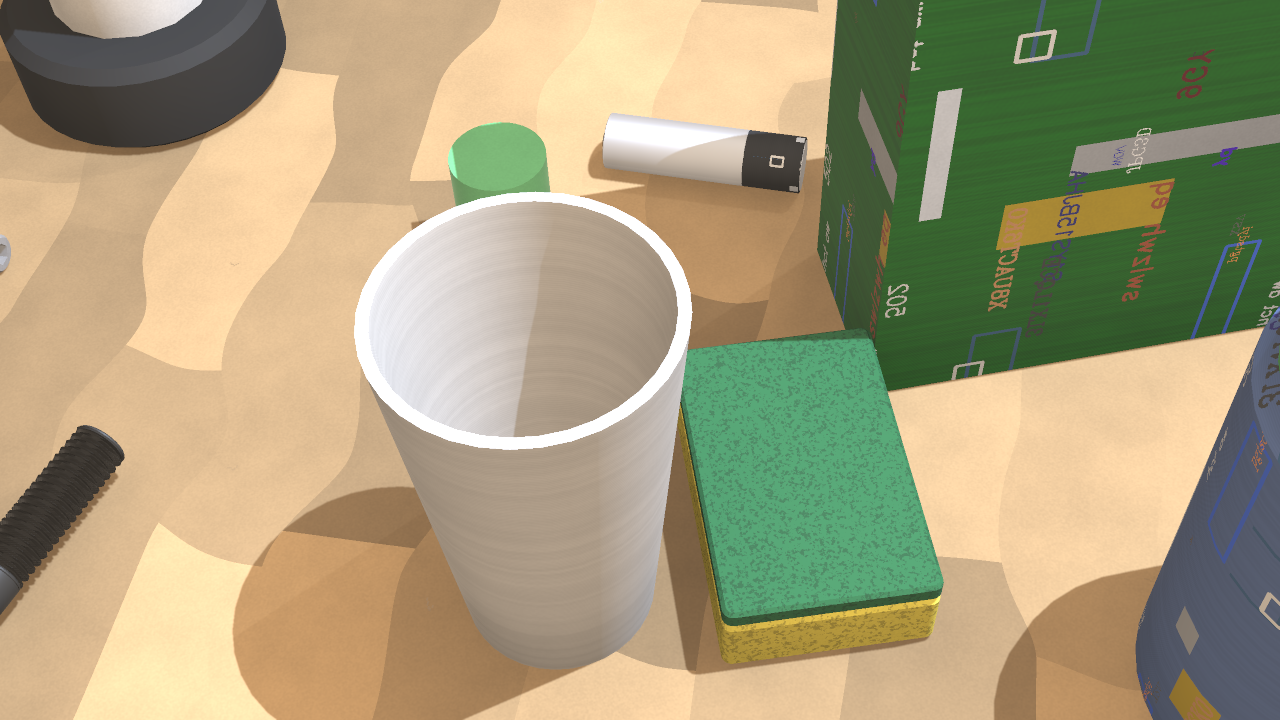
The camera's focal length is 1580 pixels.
depth order the battery @ (705,152) vs the bolt @ (53,505) - farther	battery
depth reading for the sponge @ (804,498) (centimetres)	41
measured depth of the cup @ (527,362) (centimetres)	40
the point at (985,259) distance from viewpoint (centimetres)	43
the sponge @ (804,498) to the point at (851,585) straight line (centimetres)	3
depth at the point at (1131,656) (centimetres)	41
foreground pick, the point at (851,585) vs the point at (1029,373)	point at (851,585)
est. distance the bolt @ (53,505) to the cup @ (527,362) (centimetres)	14
